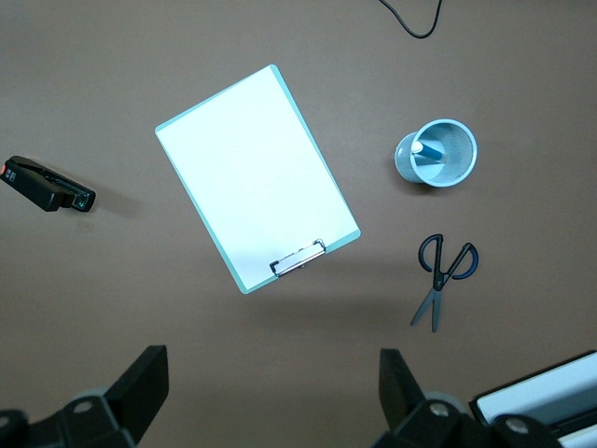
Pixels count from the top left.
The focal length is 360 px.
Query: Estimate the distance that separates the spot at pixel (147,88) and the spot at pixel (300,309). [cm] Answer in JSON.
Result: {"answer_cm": 43.8}
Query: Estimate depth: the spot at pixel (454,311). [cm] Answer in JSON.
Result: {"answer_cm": 59.8}
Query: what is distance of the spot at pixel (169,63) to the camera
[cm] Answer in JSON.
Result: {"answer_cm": 57.1}
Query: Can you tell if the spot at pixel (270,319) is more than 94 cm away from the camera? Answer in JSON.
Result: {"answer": false}
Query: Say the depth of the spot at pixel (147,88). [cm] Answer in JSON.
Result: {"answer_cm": 57.6}
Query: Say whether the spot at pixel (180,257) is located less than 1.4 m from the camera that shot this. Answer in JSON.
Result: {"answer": true}
